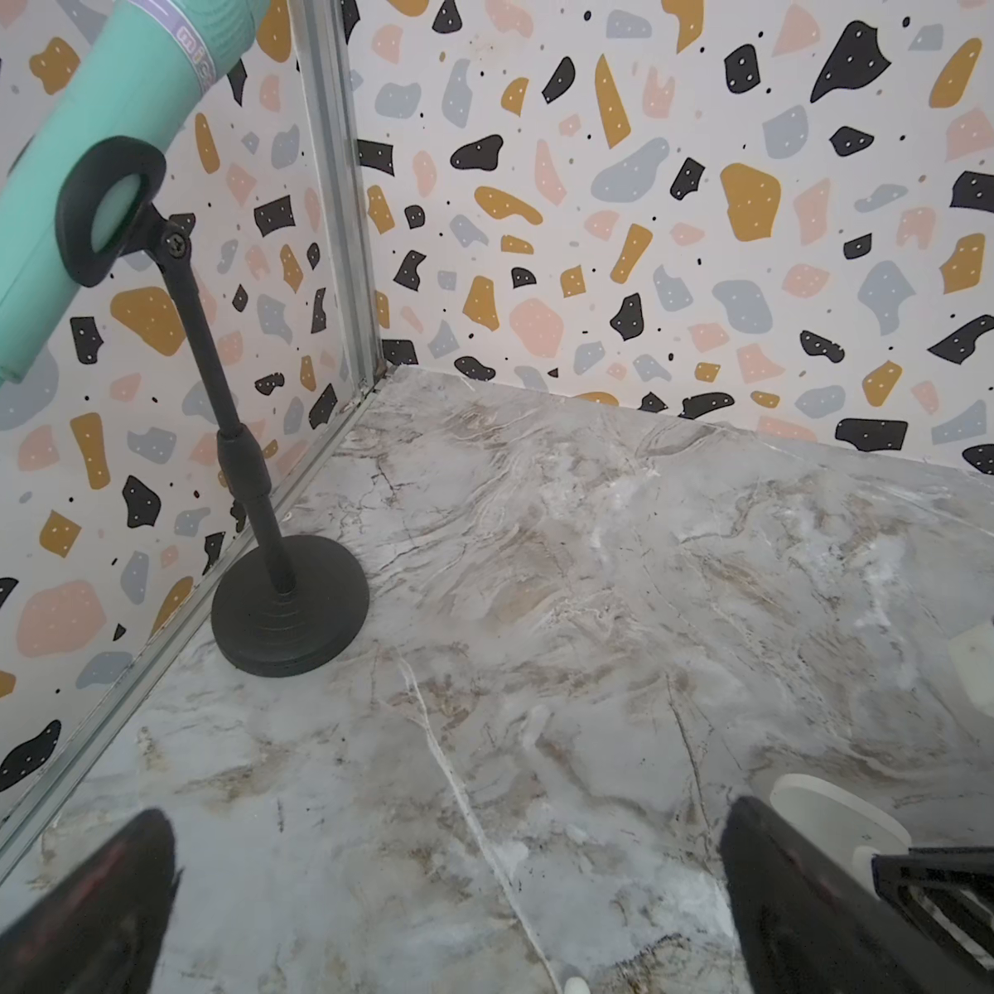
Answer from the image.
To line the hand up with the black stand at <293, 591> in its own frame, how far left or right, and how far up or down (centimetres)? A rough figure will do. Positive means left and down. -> [11, 14]
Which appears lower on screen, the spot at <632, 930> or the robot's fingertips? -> the spot at <632, 930>
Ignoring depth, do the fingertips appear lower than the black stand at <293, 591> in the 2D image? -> yes
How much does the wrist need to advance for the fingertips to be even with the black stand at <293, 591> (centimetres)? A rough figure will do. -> 27
